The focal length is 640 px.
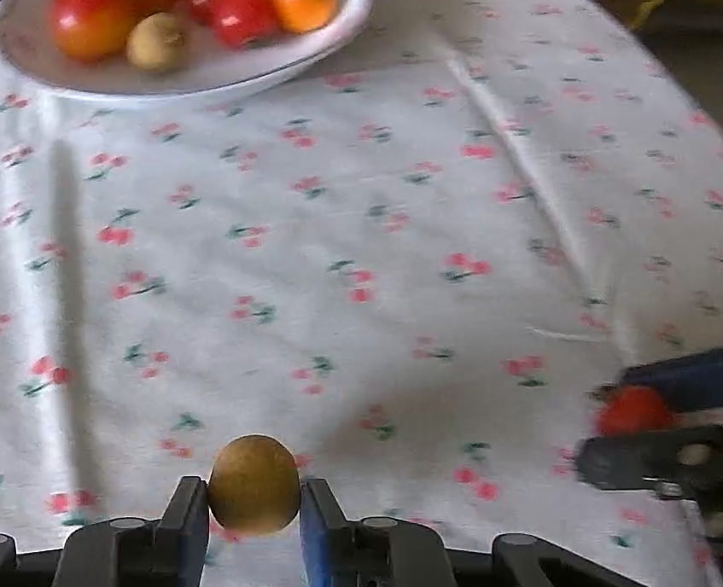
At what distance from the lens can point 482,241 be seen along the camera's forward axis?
240mm

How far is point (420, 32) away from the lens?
316mm

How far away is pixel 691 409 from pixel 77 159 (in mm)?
249

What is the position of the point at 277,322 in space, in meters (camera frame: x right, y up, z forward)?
(-0.027, -0.009, 0.209)

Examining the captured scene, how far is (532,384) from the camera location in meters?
0.207

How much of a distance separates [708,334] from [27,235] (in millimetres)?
266

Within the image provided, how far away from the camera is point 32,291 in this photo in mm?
201

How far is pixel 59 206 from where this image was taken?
225mm

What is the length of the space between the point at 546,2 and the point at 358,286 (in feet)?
0.823

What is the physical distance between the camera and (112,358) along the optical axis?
0.631 ft

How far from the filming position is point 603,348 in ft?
0.719

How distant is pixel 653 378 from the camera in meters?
0.189

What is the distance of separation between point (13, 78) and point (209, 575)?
10.01 inches

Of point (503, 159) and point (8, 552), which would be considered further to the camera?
point (503, 159)

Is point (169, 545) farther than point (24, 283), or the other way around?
point (24, 283)

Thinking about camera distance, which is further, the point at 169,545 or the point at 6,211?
the point at 6,211

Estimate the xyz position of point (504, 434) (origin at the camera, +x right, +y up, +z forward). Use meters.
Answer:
(0.046, -0.044, 0.196)

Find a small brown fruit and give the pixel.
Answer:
(254, 482)
